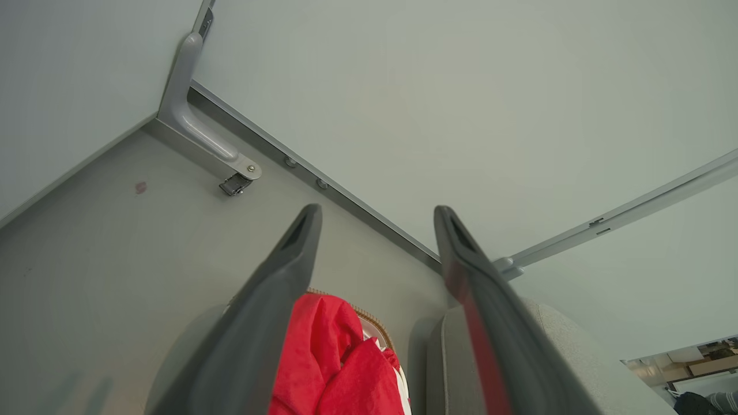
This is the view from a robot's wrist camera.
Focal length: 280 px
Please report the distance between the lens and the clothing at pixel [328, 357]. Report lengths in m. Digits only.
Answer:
0.398
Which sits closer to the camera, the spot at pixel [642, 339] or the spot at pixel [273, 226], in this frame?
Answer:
spot at pixel [273, 226]
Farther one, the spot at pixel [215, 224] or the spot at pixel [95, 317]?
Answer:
spot at pixel [215, 224]
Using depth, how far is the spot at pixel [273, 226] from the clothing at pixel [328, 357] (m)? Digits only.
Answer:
0.318
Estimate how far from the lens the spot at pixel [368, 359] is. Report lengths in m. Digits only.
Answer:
0.422
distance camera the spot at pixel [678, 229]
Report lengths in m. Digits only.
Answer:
0.702
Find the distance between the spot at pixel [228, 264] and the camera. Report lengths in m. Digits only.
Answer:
0.516
